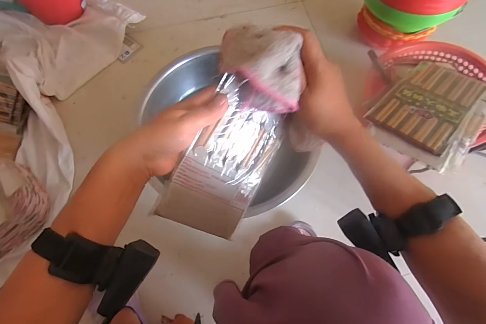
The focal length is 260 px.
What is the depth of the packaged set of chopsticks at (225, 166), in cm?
33.4
